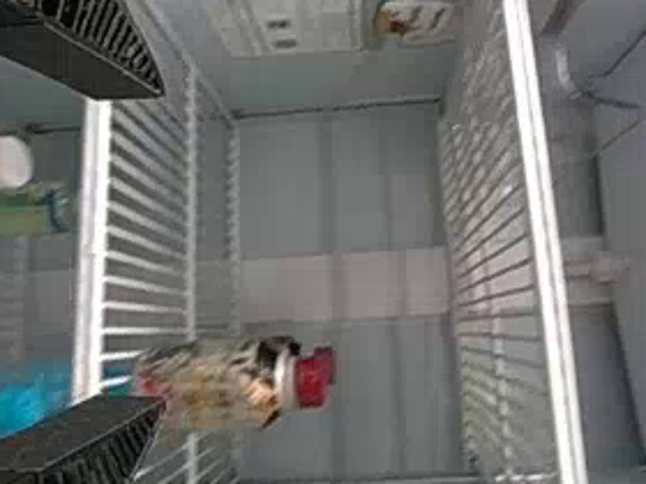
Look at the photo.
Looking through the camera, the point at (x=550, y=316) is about 285 mm away.
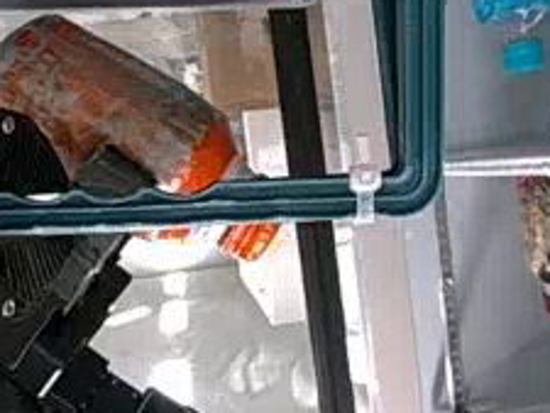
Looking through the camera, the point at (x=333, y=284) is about 578 mm away.
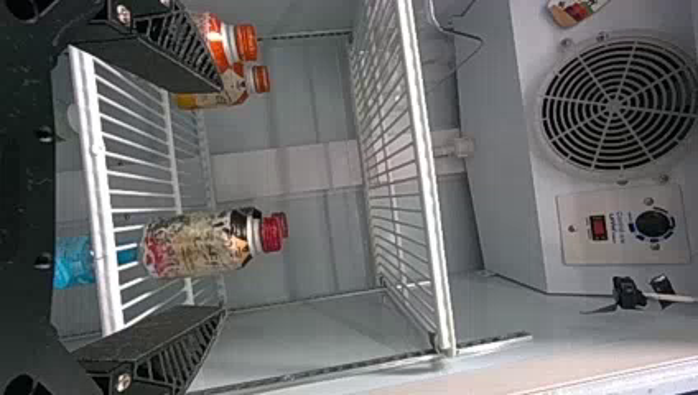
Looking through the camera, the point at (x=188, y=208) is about 597 mm away.
